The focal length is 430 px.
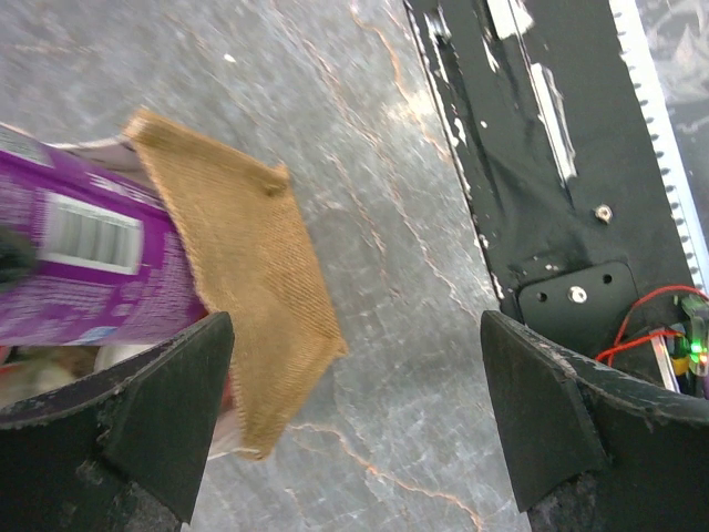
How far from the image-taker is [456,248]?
290 mm

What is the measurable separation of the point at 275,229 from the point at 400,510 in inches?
8.71

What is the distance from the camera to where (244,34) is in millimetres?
299

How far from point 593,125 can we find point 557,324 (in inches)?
4.98

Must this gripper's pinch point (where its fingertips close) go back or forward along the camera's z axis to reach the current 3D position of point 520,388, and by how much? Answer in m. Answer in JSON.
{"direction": "back", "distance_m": 0.039}

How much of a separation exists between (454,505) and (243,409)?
0.705 feet

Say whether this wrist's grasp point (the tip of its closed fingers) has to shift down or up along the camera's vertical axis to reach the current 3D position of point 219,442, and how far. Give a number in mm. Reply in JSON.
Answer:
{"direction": "down", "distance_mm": 51}

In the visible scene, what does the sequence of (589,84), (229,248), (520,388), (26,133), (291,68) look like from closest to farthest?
(520,388), (229,248), (589,84), (291,68), (26,133)

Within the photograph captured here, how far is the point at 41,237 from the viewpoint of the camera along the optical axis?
0.11 m

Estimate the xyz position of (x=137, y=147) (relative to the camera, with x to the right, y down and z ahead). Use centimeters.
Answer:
(-8.3, -4.4, 16.0)

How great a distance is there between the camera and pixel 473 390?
297mm

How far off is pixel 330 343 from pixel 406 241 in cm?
8.5

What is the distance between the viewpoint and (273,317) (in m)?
0.23

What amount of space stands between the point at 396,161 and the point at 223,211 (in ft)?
0.41

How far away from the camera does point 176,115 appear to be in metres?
0.31

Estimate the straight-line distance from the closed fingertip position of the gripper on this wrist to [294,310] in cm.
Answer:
12.5

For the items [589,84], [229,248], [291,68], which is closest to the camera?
[229,248]

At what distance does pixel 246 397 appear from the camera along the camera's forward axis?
0.557ft

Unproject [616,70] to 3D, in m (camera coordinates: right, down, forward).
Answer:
(0.155, -0.119, 0.260)

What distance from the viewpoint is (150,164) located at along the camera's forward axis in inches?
6.47

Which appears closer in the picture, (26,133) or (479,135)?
(479,135)

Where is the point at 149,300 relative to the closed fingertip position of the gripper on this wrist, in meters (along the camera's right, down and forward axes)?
(-0.076, -0.006, 0.010)

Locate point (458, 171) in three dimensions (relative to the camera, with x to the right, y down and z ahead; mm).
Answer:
(64, -62, 285)

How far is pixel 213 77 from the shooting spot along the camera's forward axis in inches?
12.01

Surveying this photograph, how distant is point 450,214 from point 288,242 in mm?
108

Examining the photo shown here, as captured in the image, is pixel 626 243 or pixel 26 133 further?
pixel 26 133

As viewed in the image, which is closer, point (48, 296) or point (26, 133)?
point (48, 296)
